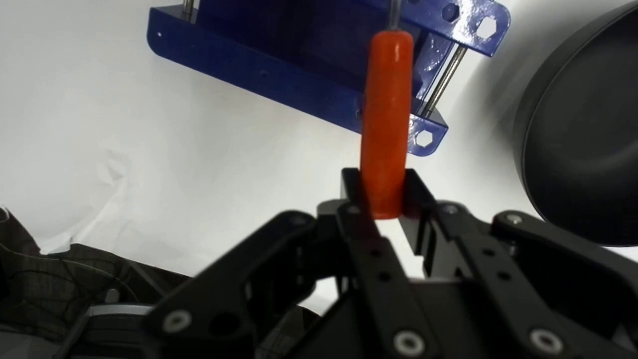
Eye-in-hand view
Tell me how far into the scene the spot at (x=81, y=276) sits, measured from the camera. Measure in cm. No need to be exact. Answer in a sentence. The spot at (x=81, y=276) lies at roughly 141 cm from the camera.
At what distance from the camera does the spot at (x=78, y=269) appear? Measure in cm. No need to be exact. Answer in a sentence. The estimated depth of the spot at (x=78, y=269) from the camera is 139 cm.
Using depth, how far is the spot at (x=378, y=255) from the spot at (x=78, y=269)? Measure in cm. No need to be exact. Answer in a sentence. The 3D distance between the spot at (x=378, y=255) and the spot at (x=78, y=269) comes to 163 cm.
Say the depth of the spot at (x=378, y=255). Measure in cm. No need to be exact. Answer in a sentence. The estimated depth of the spot at (x=378, y=255) from the camera is 10 cm.
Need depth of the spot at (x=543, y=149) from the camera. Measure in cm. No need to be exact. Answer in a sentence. Looking through the camera, the spot at (x=543, y=149) is about 29 cm away.
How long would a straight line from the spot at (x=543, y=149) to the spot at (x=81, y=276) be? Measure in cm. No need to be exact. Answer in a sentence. Taking depth into account, the spot at (x=543, y=149) and the spot at (x=81, y=276) are 161 cm apart.
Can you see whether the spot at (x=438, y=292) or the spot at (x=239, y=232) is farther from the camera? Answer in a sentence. Between the spot at (x=438, y=292) and the spot at (x=239, y=232), the object deeper in the scene is the spot at (x=239, y=232).
